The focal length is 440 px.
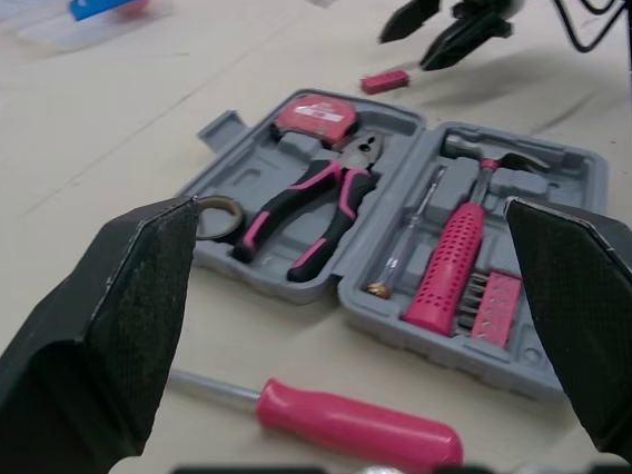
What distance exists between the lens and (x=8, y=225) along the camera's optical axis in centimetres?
33.4

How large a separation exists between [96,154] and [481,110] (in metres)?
0.35

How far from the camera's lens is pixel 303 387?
0.21 meters

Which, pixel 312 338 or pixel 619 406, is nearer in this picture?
pixel 619 406

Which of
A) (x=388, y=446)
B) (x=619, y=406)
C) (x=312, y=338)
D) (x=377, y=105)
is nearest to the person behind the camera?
(x=619, y=406)

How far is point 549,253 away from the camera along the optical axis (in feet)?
0.26

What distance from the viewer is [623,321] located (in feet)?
0.20

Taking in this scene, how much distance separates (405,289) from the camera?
9.32 inches

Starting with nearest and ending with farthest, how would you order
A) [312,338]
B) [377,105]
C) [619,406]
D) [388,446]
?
[619,406]
[388,446]
[312,338]
[377,105]

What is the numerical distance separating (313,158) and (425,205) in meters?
0.09

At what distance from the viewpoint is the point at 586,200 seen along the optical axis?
0.28m

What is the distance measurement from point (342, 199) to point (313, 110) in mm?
108

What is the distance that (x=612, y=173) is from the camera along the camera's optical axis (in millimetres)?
324

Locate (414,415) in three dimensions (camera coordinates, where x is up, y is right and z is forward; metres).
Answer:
(-0.079, 0.044, 0.191)

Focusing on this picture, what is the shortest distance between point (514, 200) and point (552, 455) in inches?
5.20

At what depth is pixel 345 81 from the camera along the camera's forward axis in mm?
433

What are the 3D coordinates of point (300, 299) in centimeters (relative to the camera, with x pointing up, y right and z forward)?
(-3.4, -0.8, 23.5)

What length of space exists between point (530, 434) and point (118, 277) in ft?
0.60

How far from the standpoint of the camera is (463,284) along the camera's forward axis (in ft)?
0.75

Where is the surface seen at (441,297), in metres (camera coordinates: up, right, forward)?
(-0.031, 0.063, 0.217)

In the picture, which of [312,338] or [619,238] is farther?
[312,338]

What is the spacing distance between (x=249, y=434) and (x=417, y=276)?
11.7cm
